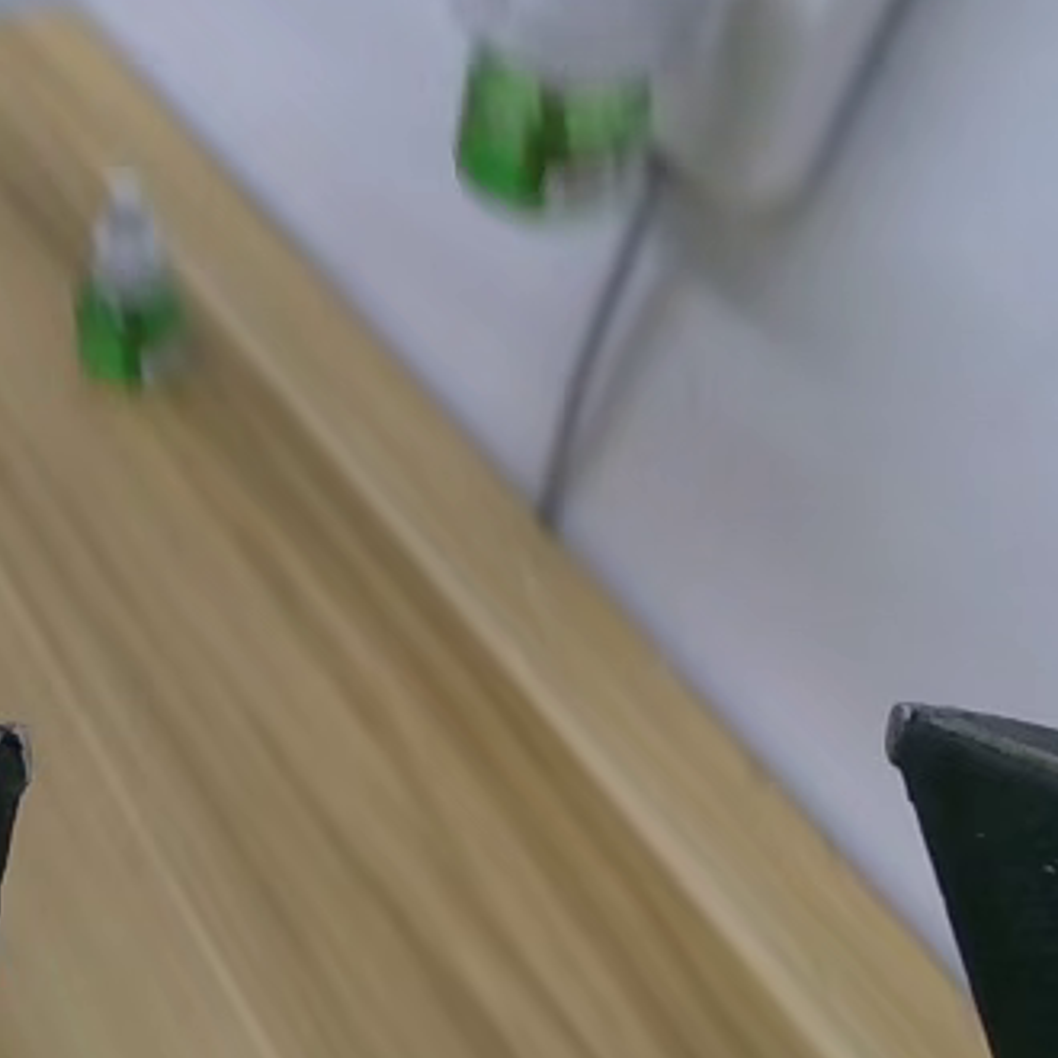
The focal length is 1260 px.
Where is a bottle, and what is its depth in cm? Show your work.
Location: (126, 315)
Opposite edges: (131, 174), (131, 386)
Apparent size = 386 − 174 = 212 px
Actual size ≈ 8.1 cm
Distance from the camera = focal length × actual size ÷ apparent size = 1260 × 8.1 ÷ 212 = 48.1 cm
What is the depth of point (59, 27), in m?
0.68
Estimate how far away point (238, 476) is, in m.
0.48
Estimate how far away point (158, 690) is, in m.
0.41
